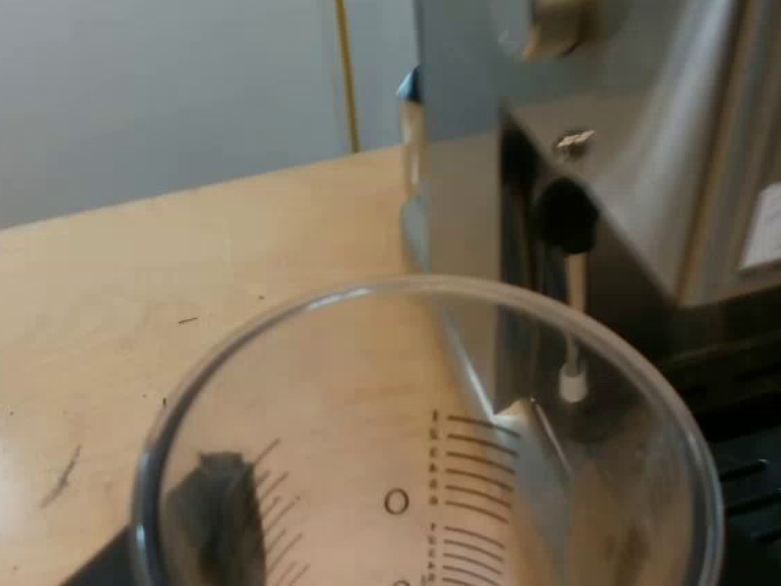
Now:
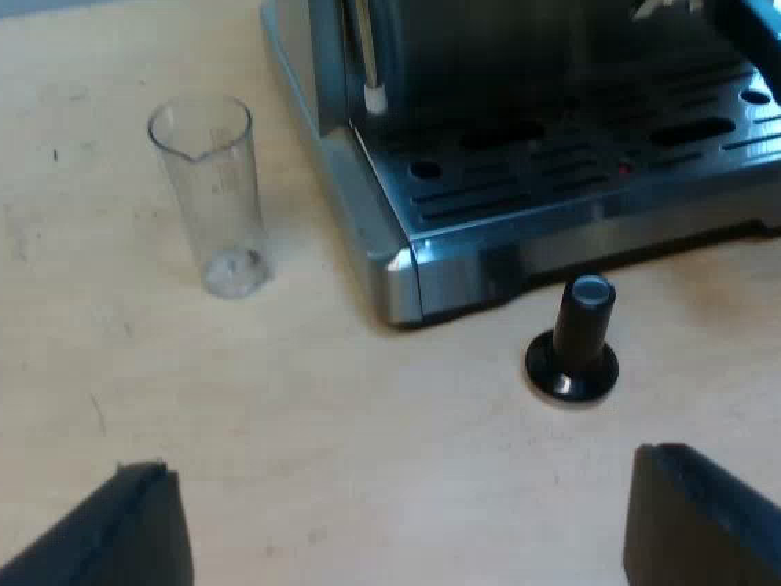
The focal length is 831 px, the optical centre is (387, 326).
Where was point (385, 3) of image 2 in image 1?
[599, 274]
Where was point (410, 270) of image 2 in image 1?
out of view
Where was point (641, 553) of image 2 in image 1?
on the gripper
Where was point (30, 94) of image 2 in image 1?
[132, 316]
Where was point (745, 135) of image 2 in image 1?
out of view
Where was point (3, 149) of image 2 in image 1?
[102, 397]
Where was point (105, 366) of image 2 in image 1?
out of view
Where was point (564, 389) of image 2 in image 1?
out of view
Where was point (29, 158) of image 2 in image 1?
[132, 411]
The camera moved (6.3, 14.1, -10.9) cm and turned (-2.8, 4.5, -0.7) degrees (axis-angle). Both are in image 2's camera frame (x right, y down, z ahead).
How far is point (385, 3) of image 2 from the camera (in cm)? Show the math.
Same point in image 1: (599, 274)
Lens distortion: small
Without the rotation = (599, 274) rotated by (2.8, -4.5, 0.7) degrees = (532, 236)
Shift in y = 236 − 3 = 233 px
Pixels from centre = 236 − 326 = -90 px
Depth = (focal length × move down − pixels from centre × move ahead) / shift = (831 × 14.1 − (-90) × (-10.9)) / 233 = (11717.1 − 981) / 233 = 10736.1 / 233 = 46.1 cm
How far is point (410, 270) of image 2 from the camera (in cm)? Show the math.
Same point in image 1: out of view, so can't triangulate
Depth ≈ 44.4 cm
